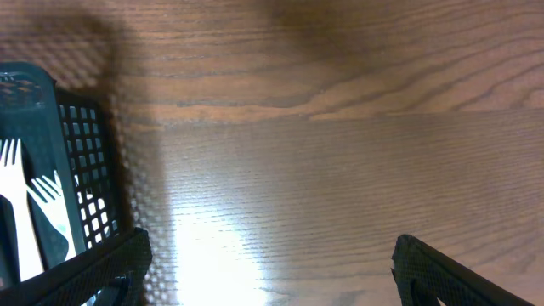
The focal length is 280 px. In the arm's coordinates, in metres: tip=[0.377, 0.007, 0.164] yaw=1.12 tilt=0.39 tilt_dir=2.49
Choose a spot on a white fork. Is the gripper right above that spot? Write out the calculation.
White fork: at (31, 252)
Going straight down, the gripper lands at: (255, 178)
Error right in the picture ≈ -0.207 m
Error up in the picture ≈ -0.067 m
Picture right, in the arm's axes = (cos(yaw), sin(yaw)) = (cos(1.12), sin(1.12)) = (0.436, 0.900)
Picture up, in the arm's axes = (-sin(yaw), cos(yaw)) = (-0.900, 0.436)
Move = error right * picture right + error up * picture up = -0.207 * (0.436, 0.900) + (-0.067) * (-0.900, 0.436) = (-0.030, -0.216) m
New position = tip + move = (0.377, 0.007) + (-0.030, -0.216) = (0.347, -0.209) m
Distance to move = sqrt((-0.030)^2 + (-0.216)^2) = 0.218 m
Lined up (within 0.02 m)? 0.218 >= 0.02, so no
